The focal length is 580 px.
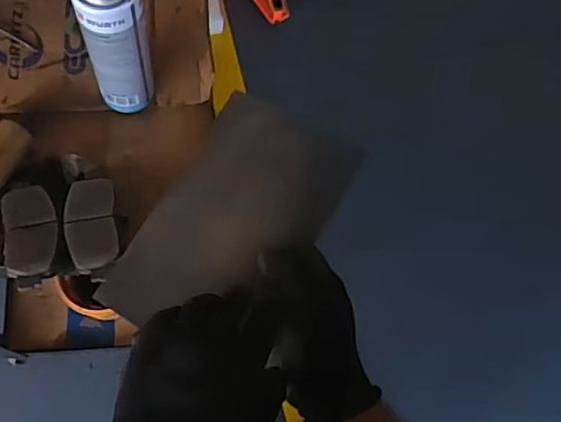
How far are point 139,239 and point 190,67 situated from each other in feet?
1.055

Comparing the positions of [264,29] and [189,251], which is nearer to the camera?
[189,251]

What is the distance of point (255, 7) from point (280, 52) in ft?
0.595

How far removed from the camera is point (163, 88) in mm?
735

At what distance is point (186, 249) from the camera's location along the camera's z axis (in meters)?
0.493

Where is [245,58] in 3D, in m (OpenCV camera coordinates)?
(-0.119, -0.507, 1.922)

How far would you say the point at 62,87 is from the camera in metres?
0.710

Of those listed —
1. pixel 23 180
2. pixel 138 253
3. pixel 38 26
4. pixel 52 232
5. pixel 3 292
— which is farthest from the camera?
pixel 3 292

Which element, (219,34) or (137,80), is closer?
(137,80)

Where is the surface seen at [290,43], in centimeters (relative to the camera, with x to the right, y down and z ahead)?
(3.0, -52.6, 182.6)

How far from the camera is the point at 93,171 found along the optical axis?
67.5cm

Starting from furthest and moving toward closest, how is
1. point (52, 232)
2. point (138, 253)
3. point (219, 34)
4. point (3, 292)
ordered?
point (219, 34) > point (3, 292) > point (52, 232) > point (138, 253)

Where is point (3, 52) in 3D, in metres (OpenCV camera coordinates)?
(-0.355, -0.204, 0.715)

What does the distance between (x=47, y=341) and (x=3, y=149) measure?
853 millimetres

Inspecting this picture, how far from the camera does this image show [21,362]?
1347 mm

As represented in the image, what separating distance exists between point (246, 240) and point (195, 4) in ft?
1.394

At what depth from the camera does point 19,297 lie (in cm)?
135.9

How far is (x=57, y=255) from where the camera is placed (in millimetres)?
587

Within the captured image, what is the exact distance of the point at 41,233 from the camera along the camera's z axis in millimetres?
600

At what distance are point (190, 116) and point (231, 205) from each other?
257 millimetres

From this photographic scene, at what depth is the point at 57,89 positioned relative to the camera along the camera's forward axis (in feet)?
2.322

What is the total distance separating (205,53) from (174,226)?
0.327 metres

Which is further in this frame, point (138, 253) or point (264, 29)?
point (264, 29)
